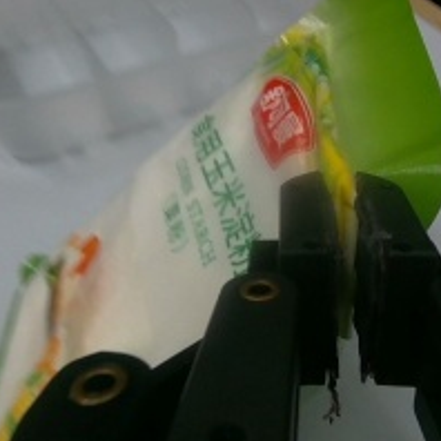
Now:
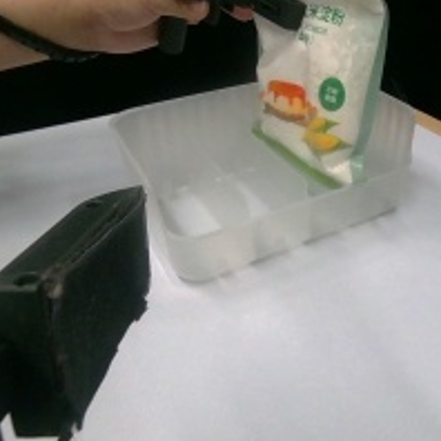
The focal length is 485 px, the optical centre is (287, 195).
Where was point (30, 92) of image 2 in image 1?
out of view
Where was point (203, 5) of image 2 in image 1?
out of view
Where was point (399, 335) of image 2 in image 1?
hidden
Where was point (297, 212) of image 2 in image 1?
[163, 72]
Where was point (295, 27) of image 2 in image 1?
out of view
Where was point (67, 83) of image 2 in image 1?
out of view
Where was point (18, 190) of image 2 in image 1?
out of view
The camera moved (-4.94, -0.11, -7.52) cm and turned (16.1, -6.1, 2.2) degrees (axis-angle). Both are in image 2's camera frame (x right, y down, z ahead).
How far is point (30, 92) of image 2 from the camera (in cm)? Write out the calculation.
In image 1: out of view, so can't triangulate
Estimated depth ≈ 117.3 cm
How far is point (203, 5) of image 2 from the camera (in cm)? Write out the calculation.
In image 1: out of view, so can't triangulate
Estimated depth ≈ 39.1 cm
